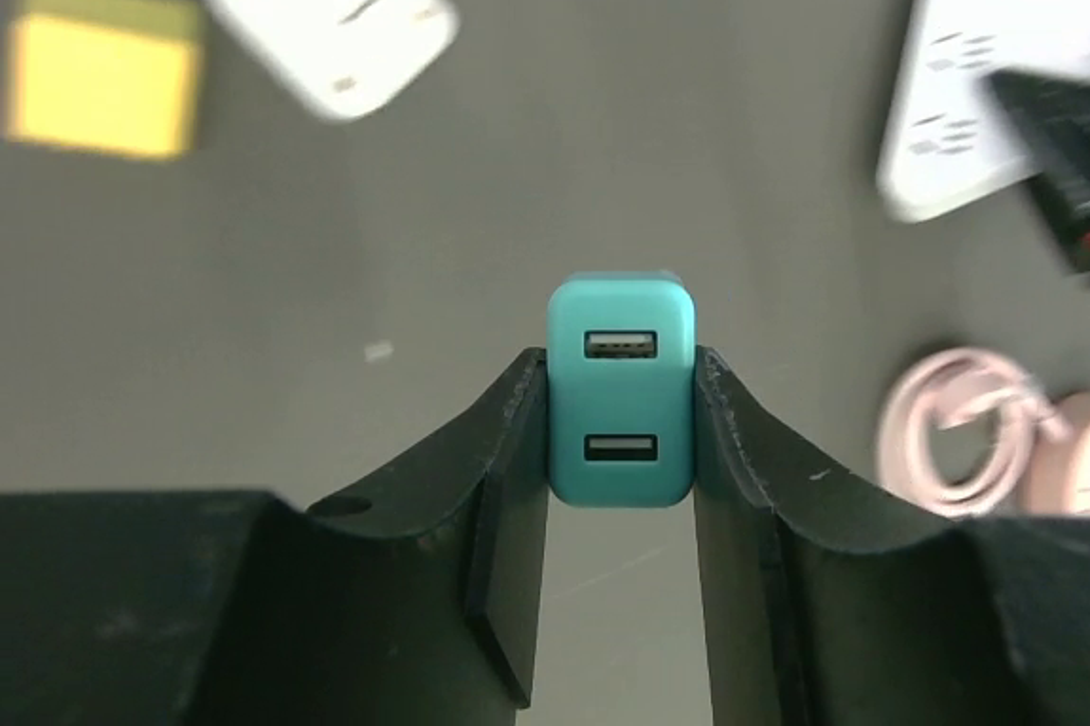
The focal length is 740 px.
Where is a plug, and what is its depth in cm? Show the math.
Position in the image: (620, 328)
Edges: (621, 273), (621, 507)
Size in the image = 507 − 273 = 234 px
Real size ≈ 4.0 cm
Depth = focal length × real size ÷ size in the image = 740 × 4.0 ÷ 234 = 12.6 cm
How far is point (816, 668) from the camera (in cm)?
5.7
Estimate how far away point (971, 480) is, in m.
0.409
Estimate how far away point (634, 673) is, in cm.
32.0
